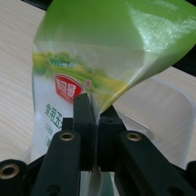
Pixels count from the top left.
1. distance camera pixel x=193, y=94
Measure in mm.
379 mm
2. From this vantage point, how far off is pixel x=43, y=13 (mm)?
461 mm
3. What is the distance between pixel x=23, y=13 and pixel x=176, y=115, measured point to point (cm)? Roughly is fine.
44 cm
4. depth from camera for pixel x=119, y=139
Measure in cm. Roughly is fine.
7 cm
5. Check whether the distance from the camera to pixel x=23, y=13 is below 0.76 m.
Yes
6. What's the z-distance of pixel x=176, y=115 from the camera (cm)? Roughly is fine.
25 cm
